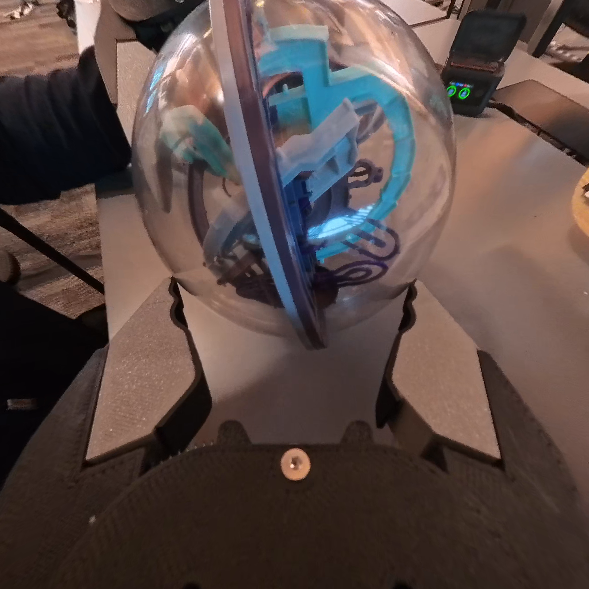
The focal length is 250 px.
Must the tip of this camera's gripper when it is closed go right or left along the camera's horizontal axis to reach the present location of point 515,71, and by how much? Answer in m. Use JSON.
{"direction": "right", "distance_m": 0.381}

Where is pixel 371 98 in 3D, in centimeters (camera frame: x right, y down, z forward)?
(2.4, -6.1, 7.7)

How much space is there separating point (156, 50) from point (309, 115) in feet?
0.56

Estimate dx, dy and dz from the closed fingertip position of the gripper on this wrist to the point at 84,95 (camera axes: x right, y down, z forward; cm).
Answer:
(-20.9, -18.4, 9.3)

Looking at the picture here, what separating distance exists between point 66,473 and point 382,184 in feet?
0.37

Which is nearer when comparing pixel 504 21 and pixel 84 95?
pixel 84 95

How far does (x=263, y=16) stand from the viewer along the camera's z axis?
0.247 feet

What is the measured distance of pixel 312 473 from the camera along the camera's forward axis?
49 mm

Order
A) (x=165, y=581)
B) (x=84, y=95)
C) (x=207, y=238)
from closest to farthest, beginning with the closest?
(x=165, y=581), (x=207, y=238), (x=84, y=95)

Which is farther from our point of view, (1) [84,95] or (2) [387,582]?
(1) [84,95]

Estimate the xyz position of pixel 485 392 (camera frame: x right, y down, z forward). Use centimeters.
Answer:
(5.3, 2.7, 6.9)

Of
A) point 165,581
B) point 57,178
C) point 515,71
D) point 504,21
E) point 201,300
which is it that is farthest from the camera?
point 515,71

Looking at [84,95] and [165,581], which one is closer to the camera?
[165,581]

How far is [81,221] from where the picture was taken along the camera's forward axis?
131.5cm

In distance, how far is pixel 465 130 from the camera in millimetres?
354

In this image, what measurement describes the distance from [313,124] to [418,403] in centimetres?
8.5

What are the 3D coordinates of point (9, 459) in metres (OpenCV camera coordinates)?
(-0.224, 0.130, 0.195)

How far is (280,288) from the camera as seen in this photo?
0.261ft

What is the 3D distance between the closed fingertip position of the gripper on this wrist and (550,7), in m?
0.79

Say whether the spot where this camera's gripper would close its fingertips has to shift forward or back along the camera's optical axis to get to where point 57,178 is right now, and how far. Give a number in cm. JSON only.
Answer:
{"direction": "forward", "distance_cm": 14.2}

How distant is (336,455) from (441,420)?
0.03 m

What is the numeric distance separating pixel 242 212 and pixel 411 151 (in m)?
0.06

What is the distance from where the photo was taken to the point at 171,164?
0.09 metres

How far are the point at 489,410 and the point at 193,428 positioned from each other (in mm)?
80

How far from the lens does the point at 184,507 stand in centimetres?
4.4

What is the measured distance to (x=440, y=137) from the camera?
9.0cm

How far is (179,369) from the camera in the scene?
74 mm
